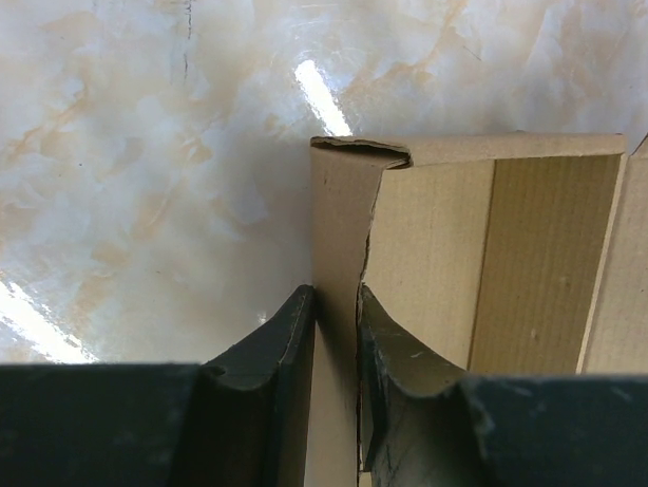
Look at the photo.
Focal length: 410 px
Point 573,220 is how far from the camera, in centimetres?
About 15.6 centimetres from the camera.

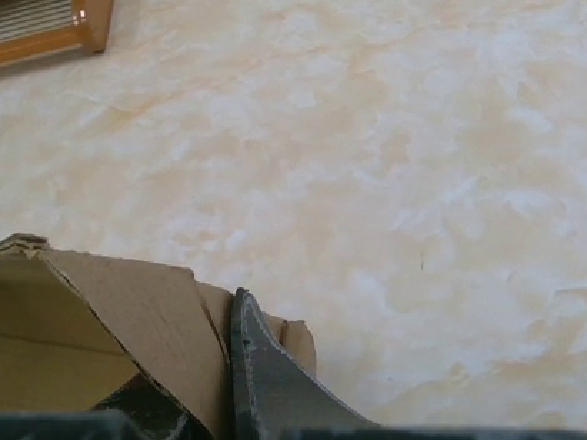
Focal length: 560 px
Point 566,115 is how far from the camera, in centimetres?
About 31.0 centimetres from the camera.

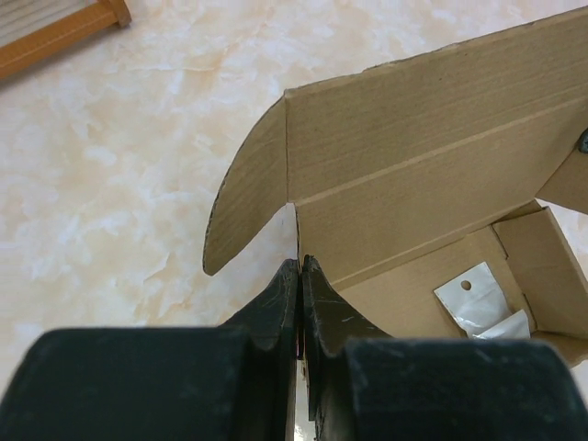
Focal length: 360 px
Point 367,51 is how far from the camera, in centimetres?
About 33.7 centimetres from the camera.

